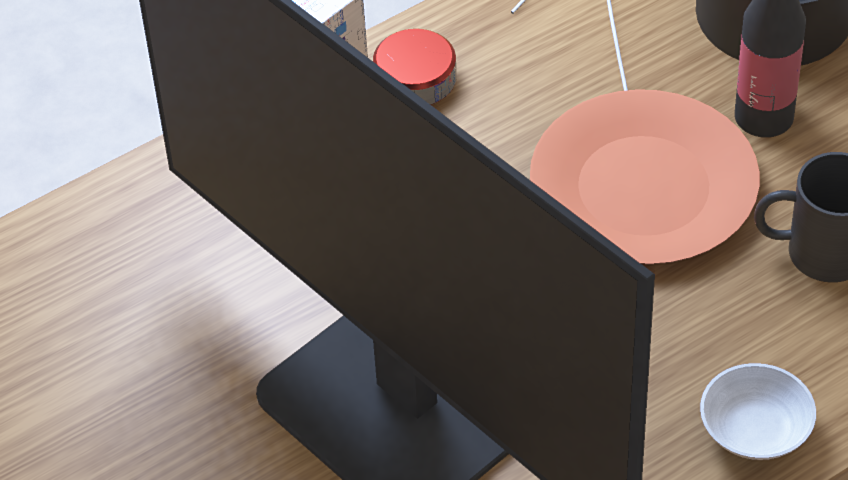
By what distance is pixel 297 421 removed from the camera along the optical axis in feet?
7.298

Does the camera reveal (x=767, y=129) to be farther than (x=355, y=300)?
Yes

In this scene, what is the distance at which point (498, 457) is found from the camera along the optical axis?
219.3cm

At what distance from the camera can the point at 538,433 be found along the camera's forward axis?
2.017m

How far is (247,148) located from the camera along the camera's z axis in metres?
2.134

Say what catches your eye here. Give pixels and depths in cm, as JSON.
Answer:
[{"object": "monitor", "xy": [404, 259], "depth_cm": 202.0}, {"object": "mug", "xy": [815, 218], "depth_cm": 225.5}]

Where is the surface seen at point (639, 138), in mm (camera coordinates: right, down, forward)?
(216, -102, 2434)

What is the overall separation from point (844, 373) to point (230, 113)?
0.618 meters

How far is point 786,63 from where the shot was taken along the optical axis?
92.67 inches

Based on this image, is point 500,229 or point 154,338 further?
point 154,338

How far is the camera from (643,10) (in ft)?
8.373

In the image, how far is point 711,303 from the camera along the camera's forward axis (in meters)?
2.306

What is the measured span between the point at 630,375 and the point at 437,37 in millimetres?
739

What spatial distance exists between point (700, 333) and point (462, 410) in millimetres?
292

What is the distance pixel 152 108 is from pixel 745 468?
136.7cm

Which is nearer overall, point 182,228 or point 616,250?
point 616,250

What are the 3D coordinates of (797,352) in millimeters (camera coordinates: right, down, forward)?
(348, 105, 2266)

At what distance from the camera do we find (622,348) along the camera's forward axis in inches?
71.60
